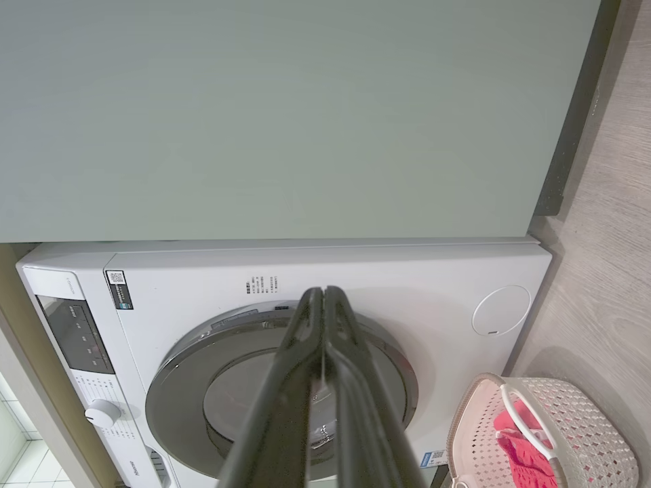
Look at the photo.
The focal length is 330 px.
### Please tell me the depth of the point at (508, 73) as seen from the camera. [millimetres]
That's 447 millimetres.

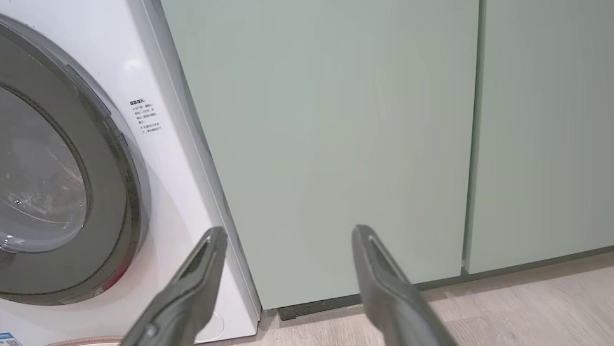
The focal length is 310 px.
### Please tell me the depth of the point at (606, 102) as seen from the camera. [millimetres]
That's 522 millimetres.

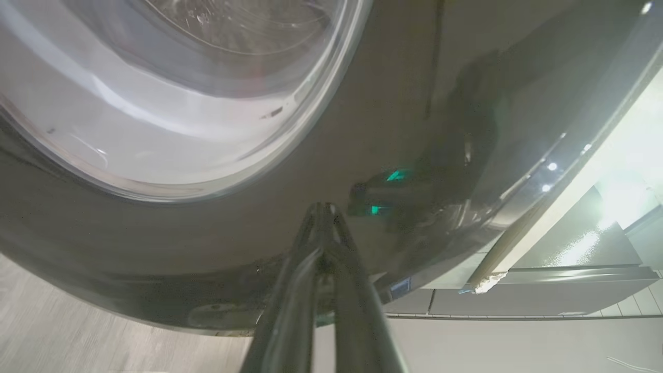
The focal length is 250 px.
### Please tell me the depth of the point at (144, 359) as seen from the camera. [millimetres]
That's 646 millimetres.

